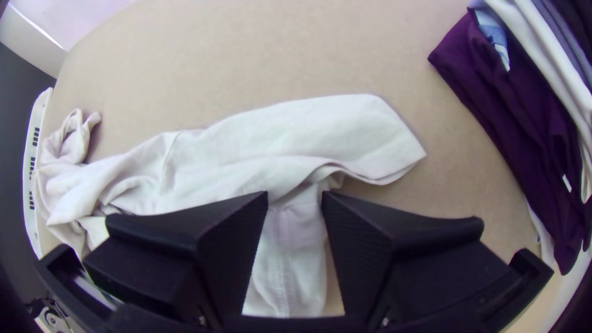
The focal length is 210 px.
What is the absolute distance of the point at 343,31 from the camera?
0.557ft

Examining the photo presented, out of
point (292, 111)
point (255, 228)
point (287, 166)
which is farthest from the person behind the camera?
point (292, 111)

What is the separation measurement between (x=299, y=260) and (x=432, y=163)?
0.117m

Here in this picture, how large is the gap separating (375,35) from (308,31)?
0.202ft

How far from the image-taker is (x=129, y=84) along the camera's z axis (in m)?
0.192

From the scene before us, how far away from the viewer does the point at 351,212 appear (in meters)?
0.069

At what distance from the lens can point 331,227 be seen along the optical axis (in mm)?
95

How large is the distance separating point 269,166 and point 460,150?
150 millimetres

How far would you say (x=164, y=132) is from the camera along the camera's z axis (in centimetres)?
15.3

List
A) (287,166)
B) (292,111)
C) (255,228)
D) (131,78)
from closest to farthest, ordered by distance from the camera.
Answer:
(255,228), (287,166), (292,111), (131,78)

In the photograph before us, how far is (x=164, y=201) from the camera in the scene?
13.7 centimetres

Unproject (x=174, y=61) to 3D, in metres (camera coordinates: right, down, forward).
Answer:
(-0.130, -0.085, 0.187)

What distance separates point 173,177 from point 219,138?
0.164 ft

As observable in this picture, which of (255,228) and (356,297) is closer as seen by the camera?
(356,297)

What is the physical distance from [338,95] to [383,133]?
0.154 ft

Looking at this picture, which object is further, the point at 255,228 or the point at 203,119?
the point at 203,119

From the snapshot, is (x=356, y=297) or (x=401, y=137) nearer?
(x=356, y=297)

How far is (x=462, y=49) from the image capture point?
4.86 inches

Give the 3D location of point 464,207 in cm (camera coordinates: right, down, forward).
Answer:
(13.3, 5.3, 12.3)

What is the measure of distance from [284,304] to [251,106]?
0.148 m

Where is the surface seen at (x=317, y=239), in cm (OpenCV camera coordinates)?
(1.3, 6.0, 11.9)

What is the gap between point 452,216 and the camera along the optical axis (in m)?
0.124

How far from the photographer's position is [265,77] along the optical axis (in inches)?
6.58
